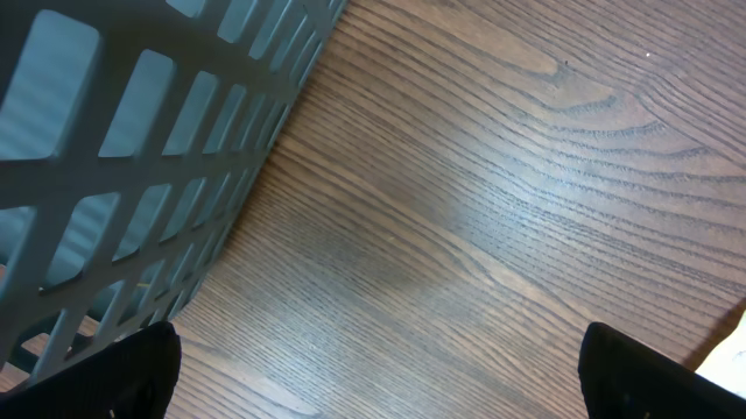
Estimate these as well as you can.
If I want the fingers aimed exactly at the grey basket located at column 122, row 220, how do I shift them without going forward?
left by 7.6 cm / up by 1.9 cm
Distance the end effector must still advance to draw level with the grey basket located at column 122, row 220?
about 3.0 cm
